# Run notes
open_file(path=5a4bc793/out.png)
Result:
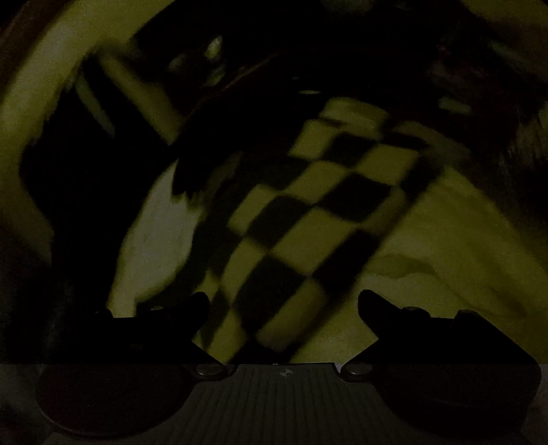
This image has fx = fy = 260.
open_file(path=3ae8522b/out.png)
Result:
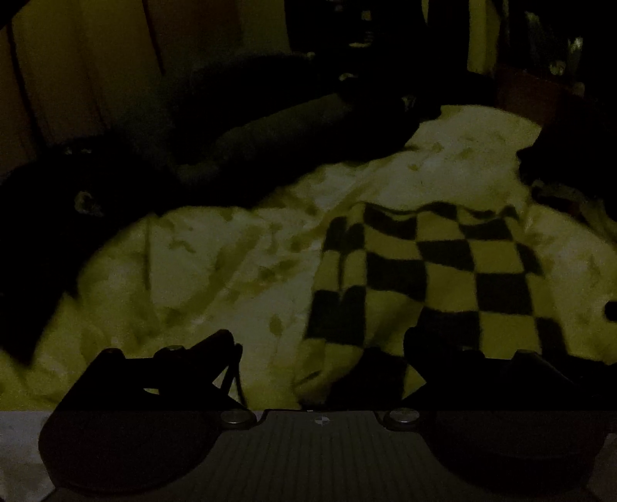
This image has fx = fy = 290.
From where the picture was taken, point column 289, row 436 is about 5.4 centimeters away.
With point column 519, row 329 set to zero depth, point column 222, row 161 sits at 19.7 centimeters.
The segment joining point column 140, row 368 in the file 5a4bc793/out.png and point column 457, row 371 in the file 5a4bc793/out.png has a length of 8.7 centimeters.
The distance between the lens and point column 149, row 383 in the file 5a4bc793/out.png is 5.0 centimeters.
